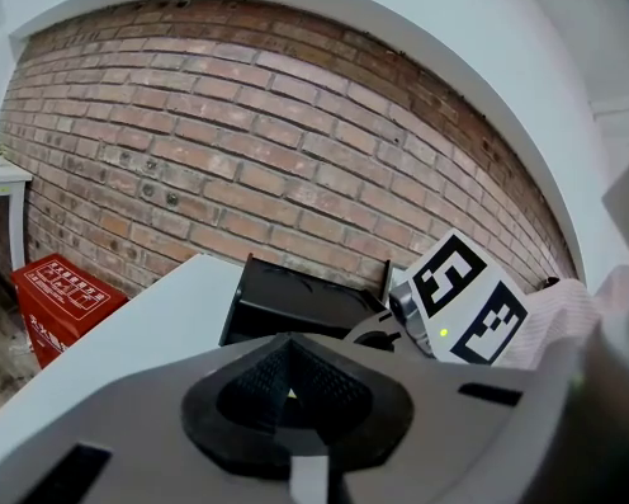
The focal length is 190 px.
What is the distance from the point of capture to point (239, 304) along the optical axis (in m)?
0.191

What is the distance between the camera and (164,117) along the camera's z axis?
31.0 centimetres

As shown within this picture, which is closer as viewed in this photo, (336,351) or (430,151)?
(336,351)

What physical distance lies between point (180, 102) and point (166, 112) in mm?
44

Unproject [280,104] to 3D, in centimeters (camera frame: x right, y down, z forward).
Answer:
(-6.8, -34.0, 36.3)

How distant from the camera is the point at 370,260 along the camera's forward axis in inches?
19.84

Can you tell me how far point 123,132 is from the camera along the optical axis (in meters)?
0.290

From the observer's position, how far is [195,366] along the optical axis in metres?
0.064

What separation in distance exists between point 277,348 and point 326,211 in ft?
1.279

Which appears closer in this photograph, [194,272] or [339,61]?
[194,272]

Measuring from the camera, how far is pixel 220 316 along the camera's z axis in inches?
10.25

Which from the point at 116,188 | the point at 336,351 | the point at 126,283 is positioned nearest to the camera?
the point at 336,351

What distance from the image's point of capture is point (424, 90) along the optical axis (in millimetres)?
411

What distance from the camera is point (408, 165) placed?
45.9 centimetres

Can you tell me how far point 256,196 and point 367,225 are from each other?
0.914 feet

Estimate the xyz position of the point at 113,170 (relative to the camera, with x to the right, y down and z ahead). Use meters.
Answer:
(-0.520, -0.206, 0.309)

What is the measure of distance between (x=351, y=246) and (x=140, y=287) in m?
0.592

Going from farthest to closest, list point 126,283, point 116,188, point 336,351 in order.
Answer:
point 126,283
point 116,188
point 336,351

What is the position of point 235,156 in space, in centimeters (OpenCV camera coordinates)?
(-17.7, -21.7, 37.7)

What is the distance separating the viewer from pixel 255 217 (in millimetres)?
422

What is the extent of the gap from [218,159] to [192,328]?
0.357 metres

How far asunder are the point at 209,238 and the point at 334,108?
1.426 ft

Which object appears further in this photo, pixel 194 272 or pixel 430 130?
pixel 430 130
